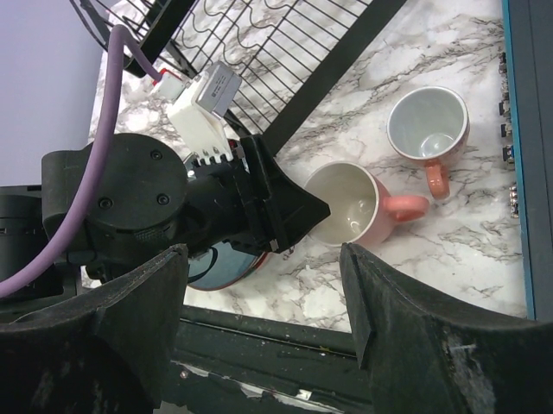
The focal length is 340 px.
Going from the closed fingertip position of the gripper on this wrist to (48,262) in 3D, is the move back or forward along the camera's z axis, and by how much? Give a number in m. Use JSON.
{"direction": "forward", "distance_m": 0.021}

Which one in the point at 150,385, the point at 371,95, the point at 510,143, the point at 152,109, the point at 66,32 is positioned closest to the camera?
the point at 150,385

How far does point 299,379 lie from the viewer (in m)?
0.42

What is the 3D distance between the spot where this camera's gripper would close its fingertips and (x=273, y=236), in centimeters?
13.2

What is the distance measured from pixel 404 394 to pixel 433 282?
308mm

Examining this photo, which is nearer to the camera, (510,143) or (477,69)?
(510,143)

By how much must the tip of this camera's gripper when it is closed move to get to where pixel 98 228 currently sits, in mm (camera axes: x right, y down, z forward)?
(-90, -9, 28)

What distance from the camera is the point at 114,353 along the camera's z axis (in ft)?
0.27

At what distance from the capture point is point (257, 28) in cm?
56.2

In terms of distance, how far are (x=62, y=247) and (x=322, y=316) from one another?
0.32 meters

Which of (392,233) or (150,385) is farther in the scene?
(392,233)

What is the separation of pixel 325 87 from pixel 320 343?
321mm

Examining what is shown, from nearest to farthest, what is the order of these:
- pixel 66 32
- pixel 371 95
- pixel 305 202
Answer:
1. pixel 305 202
2. pixel 371 95
3. pixel 66 32

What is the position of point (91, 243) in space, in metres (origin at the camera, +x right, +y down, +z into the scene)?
(-0.108, 0.020, 0.192)

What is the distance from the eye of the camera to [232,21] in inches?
23.37

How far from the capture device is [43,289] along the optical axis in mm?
204

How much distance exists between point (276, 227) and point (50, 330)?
0.730 feet

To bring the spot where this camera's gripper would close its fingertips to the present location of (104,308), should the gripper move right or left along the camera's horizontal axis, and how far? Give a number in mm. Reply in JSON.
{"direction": "left", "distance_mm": 36}

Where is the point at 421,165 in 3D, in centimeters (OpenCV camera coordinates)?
(13.1, -4.1, 31.2)

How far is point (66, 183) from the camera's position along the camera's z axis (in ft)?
0.53

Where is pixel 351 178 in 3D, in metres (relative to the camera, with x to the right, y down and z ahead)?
(0.073, -0.031, 0.343)

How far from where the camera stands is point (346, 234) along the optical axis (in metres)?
0.36

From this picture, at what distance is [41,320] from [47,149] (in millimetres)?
882

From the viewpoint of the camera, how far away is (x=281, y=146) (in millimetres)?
466

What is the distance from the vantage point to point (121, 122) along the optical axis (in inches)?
29.23

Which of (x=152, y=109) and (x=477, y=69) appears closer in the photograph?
(x=477, y=69)
